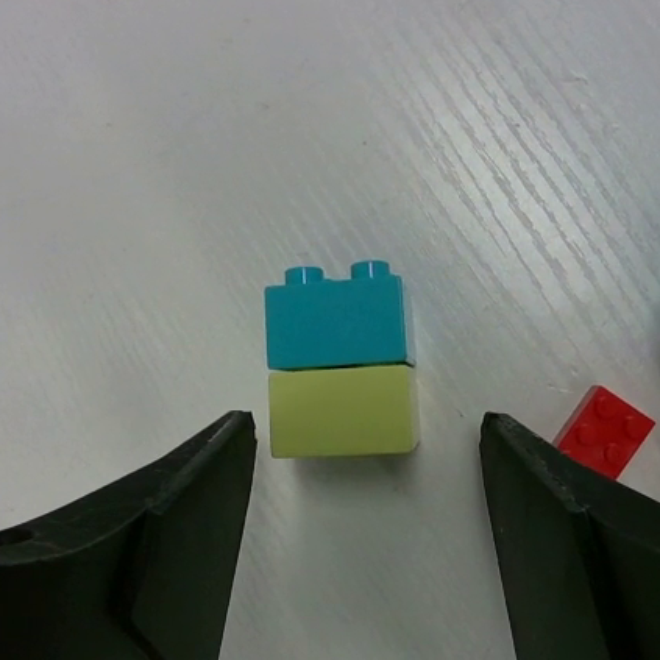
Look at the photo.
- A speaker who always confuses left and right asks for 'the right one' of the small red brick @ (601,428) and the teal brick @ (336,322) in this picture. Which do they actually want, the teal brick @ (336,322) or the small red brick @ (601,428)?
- the teal brick
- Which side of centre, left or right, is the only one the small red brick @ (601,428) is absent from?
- left
